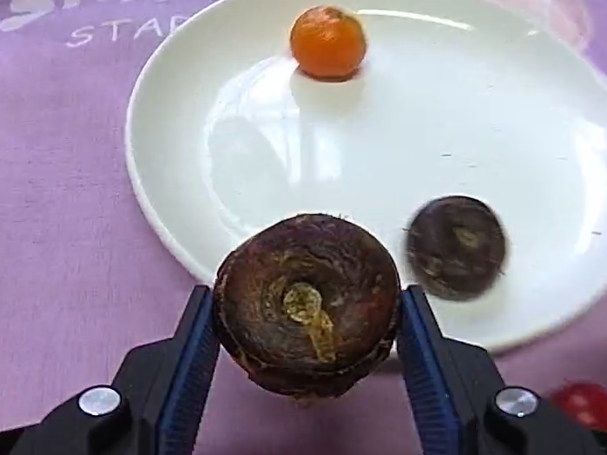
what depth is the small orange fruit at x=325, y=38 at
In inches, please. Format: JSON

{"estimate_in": 11}

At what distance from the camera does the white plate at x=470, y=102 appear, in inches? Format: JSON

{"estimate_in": 11}

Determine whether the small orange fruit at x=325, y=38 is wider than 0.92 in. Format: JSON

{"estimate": true}

